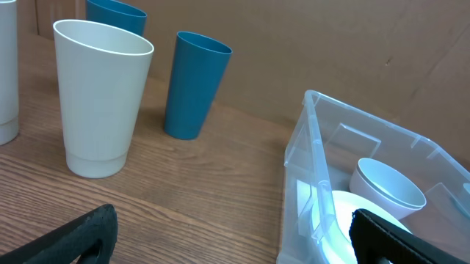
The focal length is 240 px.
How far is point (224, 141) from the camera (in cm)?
46.3
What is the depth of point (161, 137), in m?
0.406
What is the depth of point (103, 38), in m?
0.270
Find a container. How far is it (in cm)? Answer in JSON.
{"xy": [340, 135], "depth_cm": 49.0}
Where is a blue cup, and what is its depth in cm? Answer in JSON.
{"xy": [201, 58], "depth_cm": 34.0}
